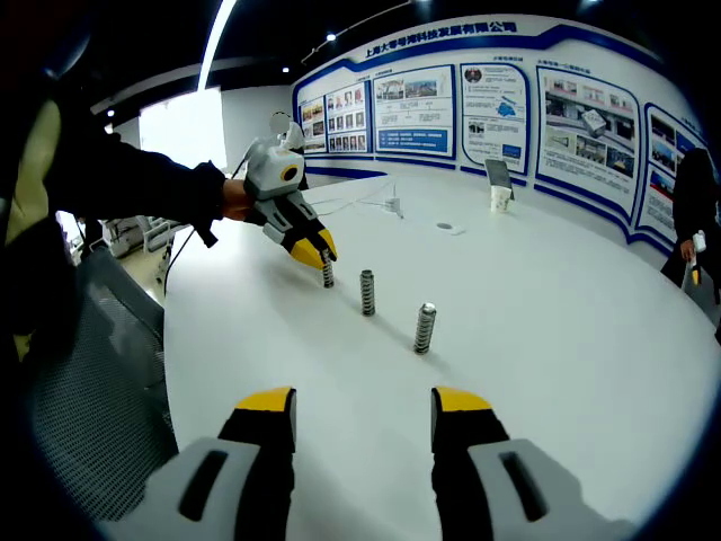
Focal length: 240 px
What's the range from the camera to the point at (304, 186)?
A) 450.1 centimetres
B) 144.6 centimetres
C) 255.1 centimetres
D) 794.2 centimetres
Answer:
C
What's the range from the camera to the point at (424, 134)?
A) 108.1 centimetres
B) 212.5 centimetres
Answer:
B
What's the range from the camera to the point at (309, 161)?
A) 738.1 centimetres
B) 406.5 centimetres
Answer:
B
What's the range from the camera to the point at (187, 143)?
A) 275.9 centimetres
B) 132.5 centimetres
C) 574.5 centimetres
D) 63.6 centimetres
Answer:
A
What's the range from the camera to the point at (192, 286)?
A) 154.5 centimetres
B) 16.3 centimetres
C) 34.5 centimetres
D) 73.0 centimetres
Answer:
C
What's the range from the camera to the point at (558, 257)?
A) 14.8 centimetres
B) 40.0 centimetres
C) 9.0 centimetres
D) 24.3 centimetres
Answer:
B
